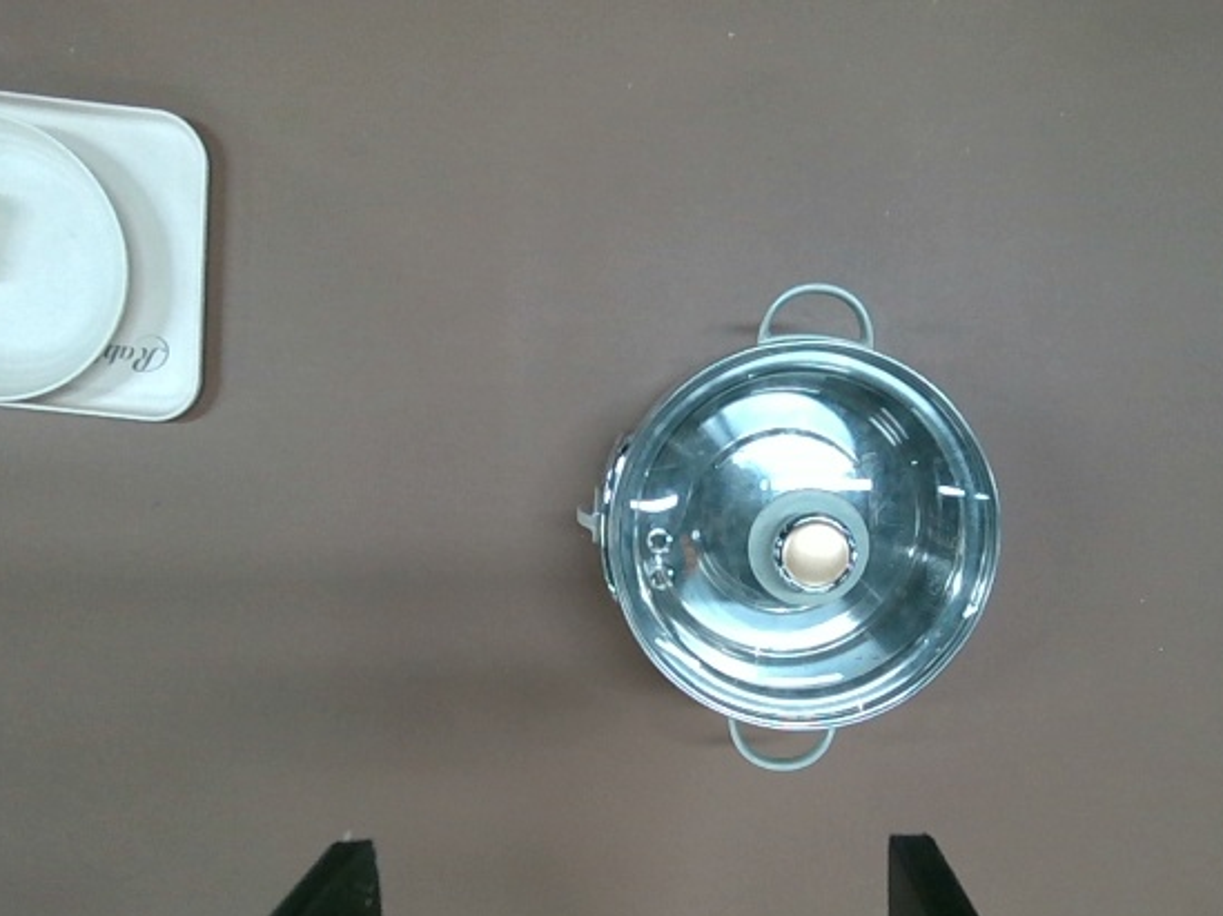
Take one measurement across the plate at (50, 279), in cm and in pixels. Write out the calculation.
True size ~ 18.2 cm
Opposite edges: (51, 137), (51, 391)
Size in the image = 391 - 137 = 254 px
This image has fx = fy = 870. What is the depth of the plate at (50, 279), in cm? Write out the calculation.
Depth = focal length * true size / size in the image = 870 * 18.2 / 254 = 62.3 cm
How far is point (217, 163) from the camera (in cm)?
62.5
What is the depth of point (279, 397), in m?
0.645
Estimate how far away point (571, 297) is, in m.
0.638
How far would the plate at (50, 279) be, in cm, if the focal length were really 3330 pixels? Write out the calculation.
Depth = focal length * true size / size in the image = 3330 * 18.2 / 254 = 238.6 cm
